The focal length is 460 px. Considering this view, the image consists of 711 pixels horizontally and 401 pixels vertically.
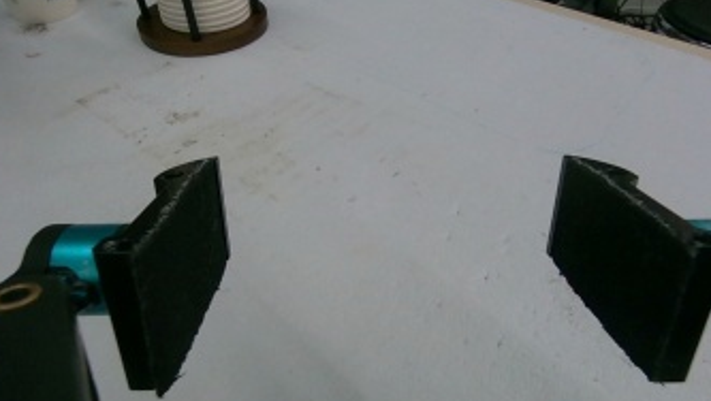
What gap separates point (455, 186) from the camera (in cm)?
25.5

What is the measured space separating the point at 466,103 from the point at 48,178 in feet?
0.85

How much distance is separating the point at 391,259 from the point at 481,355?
59 mm

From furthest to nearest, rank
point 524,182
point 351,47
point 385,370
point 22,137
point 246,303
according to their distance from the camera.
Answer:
point 351,47, point 22,137, point 524,182, point 246,303, point 385,370

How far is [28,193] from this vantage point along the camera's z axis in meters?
0.25

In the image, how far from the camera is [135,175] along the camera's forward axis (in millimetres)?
259

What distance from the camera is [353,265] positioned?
21.5cm

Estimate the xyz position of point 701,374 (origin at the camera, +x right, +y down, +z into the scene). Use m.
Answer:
(0.135, 0.068, 0.178)

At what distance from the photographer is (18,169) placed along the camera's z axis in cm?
26.2

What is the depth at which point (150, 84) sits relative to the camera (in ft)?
1.08

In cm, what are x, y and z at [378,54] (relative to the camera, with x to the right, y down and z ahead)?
(1.8, -11.4, 36.4)

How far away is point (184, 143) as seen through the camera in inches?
11.00

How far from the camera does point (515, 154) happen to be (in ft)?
0.91

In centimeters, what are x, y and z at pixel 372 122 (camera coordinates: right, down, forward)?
(1.1, -5.0, 29.7)

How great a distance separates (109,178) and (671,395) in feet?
0.93

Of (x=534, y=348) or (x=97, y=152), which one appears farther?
(x=97, y=152)

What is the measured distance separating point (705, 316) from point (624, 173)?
0.04 meters

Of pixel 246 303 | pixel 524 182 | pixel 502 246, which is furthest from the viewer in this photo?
pixel 524 182

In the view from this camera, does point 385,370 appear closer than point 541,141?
Yes

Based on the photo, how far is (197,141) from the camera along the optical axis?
0.28 m

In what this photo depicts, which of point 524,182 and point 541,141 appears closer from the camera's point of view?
point 524,182

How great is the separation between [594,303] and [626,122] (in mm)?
250

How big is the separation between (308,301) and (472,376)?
2.89 inches
